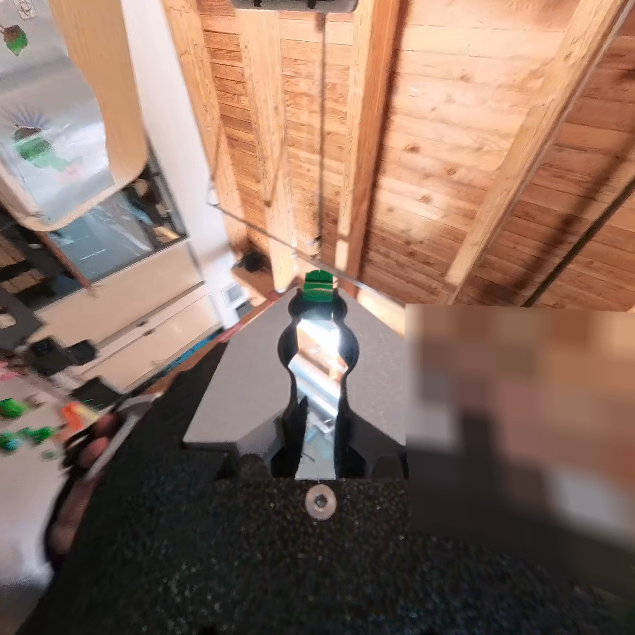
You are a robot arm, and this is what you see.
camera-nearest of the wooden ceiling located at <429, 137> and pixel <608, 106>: Pixel <608, 106>.
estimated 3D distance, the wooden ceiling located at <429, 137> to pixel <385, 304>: 2.03 meters.
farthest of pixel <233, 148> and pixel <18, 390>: Pixel <233, 148>.
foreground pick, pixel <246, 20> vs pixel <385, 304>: Pixel <246, 20>.
